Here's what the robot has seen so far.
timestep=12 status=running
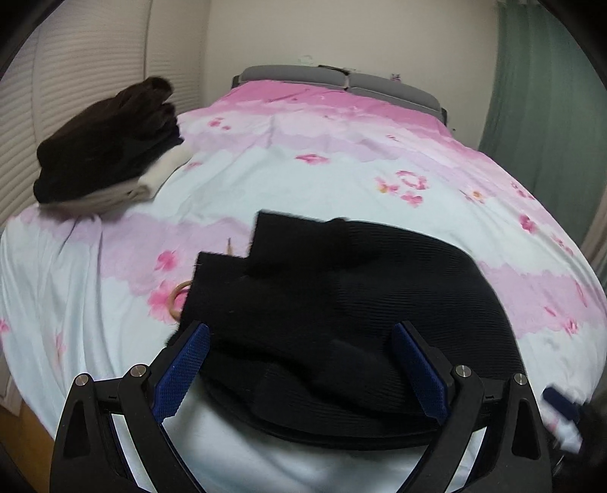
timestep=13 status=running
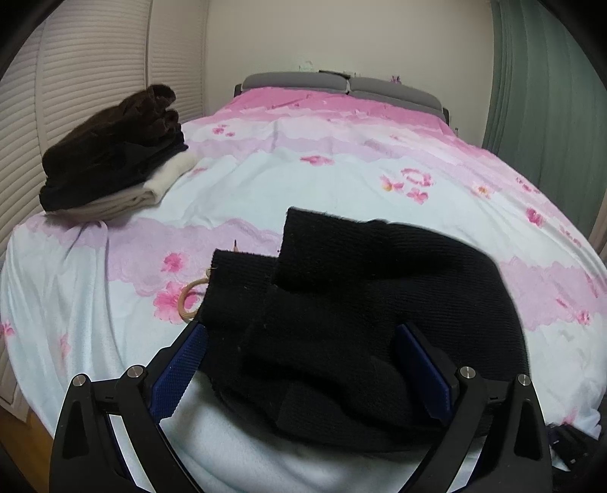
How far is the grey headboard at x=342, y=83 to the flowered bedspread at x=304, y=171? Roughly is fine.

180 centimetres.

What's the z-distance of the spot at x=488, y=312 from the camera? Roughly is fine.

11 centimetres.

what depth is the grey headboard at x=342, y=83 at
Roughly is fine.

155 centimetres.

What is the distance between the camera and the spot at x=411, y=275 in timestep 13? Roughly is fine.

12 centimetres.

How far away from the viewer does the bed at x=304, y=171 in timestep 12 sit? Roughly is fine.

37 centimetres.

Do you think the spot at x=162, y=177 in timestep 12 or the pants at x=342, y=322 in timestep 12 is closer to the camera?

The pants at x=342, y=322 in timestep 12.

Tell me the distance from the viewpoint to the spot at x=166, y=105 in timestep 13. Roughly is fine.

29 centimetres.

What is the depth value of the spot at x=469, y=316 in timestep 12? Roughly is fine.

11 centimetres.

